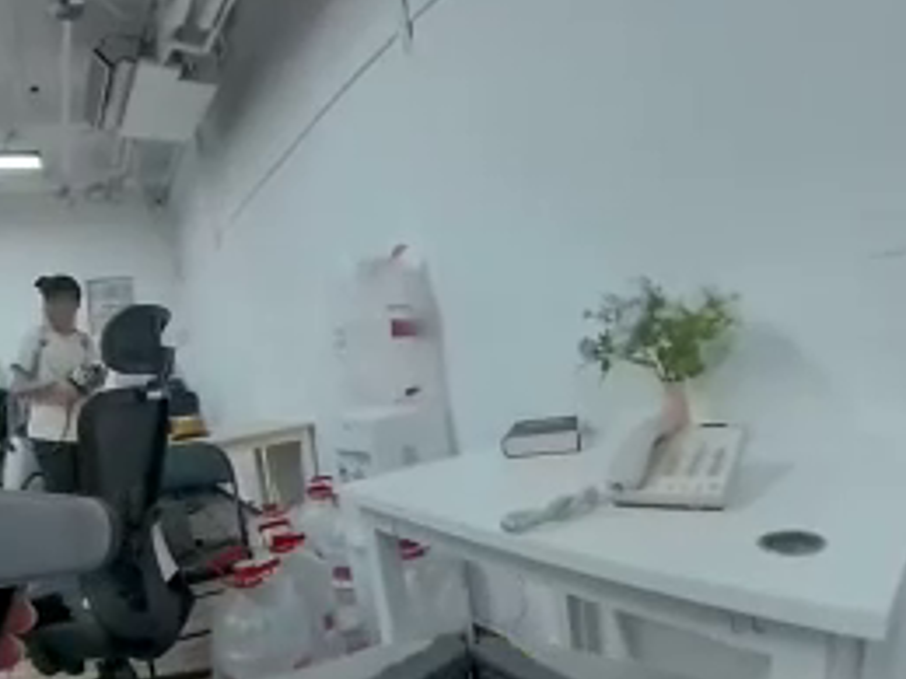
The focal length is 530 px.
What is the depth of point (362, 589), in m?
1.777
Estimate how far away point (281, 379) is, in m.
2.992
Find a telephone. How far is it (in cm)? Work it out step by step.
Location: (687, 470)
Edges: (612, 459), (737, 471)
Size in pixels = √((737 − 612)² + (471 − 459)²) = 126 px
Actual size ≈ 16.5 cm
Distance from the camera = focal length × actual size / size in pixels = 530 × 16.5 / 126 = 69.4 cm
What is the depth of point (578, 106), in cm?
117.9
